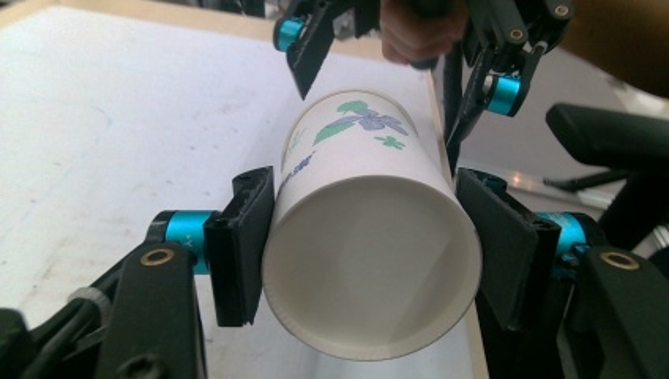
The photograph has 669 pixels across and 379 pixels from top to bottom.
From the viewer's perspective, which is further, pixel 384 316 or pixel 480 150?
pixel 480 150

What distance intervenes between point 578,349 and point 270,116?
316mm

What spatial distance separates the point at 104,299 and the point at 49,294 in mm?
186

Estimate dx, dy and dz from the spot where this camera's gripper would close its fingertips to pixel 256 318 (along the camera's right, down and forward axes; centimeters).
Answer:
(-5.6, 7.0, 9.1)

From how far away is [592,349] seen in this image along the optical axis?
2.62 inches

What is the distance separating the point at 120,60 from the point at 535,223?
0.441 meters

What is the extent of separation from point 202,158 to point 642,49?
381 mm

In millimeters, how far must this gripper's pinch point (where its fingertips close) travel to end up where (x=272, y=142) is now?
218

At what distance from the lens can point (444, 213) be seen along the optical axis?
7.9 cm

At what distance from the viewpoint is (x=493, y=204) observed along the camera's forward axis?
8.5cm

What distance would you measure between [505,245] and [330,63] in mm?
403

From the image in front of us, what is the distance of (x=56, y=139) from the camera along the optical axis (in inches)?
11.11

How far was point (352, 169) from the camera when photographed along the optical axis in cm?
8.0

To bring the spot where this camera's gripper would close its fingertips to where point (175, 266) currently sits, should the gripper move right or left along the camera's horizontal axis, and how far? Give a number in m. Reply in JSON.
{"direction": "left", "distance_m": 0.040}

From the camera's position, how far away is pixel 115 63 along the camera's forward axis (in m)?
0.372

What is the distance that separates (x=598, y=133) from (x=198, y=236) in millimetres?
363

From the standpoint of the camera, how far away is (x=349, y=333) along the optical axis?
0.288ft

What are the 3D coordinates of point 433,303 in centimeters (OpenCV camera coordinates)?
(2.5, 2.9, 8.6)

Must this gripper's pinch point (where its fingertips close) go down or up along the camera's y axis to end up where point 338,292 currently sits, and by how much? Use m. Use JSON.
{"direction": "down", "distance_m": 0.018}

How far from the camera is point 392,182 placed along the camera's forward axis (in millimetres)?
77

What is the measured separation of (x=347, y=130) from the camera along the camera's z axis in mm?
102

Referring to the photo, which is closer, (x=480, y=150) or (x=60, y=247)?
(x=60, y=247)

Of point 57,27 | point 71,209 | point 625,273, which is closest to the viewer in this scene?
point 625,273

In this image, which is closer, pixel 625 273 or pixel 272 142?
pixel 625 273

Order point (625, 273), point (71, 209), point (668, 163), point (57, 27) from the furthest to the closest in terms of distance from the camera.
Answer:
point (57, 27) → point (668, 163) → point (71, 209) → point (625, 273)

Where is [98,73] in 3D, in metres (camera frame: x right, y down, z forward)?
(-0.247, -0.121, 0.355)

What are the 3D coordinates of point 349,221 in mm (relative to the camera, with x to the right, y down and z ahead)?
(3, 8, 80)
